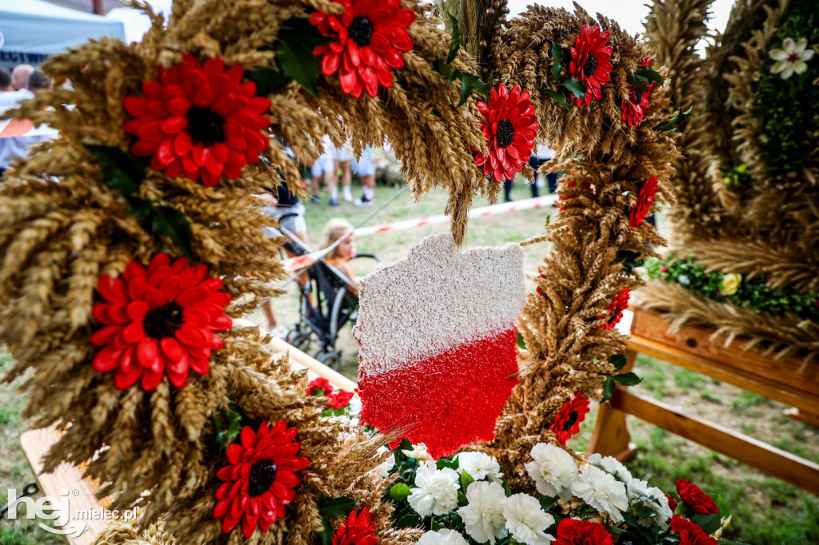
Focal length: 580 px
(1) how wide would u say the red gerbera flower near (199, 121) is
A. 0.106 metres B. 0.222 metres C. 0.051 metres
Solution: A
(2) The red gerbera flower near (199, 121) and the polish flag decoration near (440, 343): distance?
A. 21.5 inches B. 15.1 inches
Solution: B
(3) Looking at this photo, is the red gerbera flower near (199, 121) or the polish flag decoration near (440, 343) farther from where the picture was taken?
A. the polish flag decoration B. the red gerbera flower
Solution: A
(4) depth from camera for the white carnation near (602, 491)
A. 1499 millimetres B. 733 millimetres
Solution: B
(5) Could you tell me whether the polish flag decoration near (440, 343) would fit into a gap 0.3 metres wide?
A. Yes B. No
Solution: A
